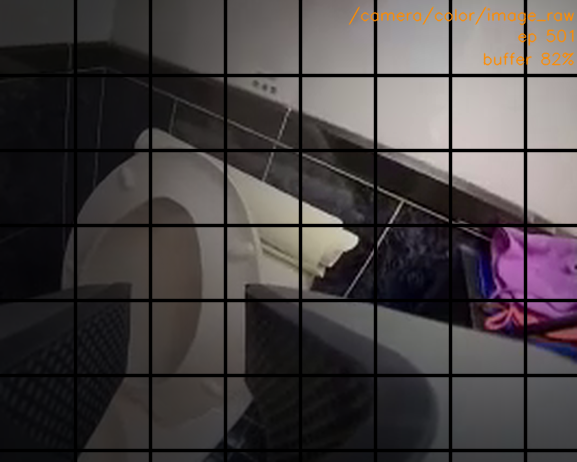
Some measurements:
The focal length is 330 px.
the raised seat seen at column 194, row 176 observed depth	428 millimetres
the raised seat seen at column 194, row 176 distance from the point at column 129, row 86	383 millimetres
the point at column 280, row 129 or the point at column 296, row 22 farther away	the point at column 280, row 129
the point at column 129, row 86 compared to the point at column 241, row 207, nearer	the point at column 241, row 207
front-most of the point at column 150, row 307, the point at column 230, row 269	the point at column 230, row 269
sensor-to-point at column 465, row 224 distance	533 millimetres
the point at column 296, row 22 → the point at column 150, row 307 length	525 millimetres
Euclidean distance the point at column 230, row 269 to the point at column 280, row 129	264 millimetres
